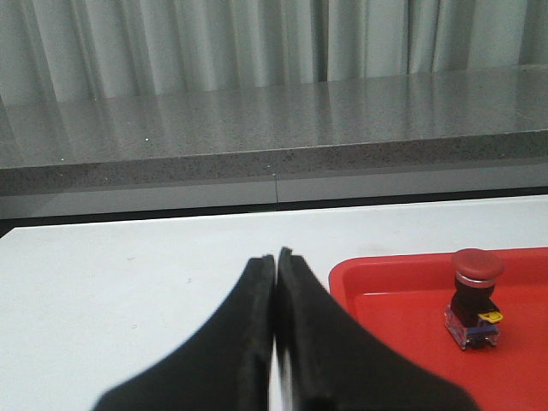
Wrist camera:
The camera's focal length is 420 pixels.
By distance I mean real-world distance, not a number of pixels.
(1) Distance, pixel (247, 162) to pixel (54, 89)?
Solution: About 79.2 cm.
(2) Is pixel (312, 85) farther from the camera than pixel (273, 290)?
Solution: Yes.
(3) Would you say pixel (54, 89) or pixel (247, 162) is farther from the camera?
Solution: Pixel (54, 89).
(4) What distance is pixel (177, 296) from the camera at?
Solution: About 45.7 cm.
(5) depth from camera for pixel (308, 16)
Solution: About 112.2 cm.
